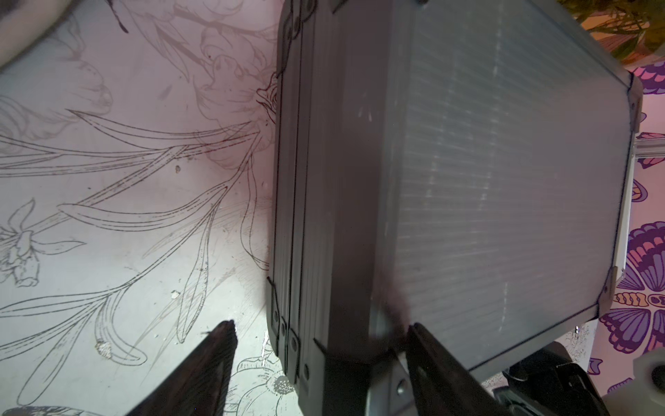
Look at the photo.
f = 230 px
(1) Find the distance between the spot at pixel column 586, row 367 and the camera.
Solution: The depth is 522 mm.
(2) Not the pixel distance, the real one: how far is the spot at pixel column 102, row 371 from the spot at pixel column 368, row 189?
Solution: About 176 mm apart.
(3) The spot at pixel column 368, row 189 closer than the spot at pixel column 168, row 189? Reply YES or NO.
Solution: YES.
(4) What is the distance between the camera and the spot at pixel column 102, row 371?
Solution: Its depth is about 132 mm.
(5) How far apart are the spot at pixel column 586, row 367 and the spot at pixel column 441, row 331 in real space, point to point?
Solution: Best guess: 738 mm.
(6) Need depth of the spot at pixel column 441, row 331 from the camera.
Solution: Close to 107 mm.
(7) I want to know how far the spot at pixel column 368, row 186 is from the camera.
Solution: The camera is 81 mm from the spot at pixel column 368, row 186.
(8) Tell me how far into the scene the spot at pixel column 472, row 399 sits, measured from the camera.
Solution: Close to 61 mm.
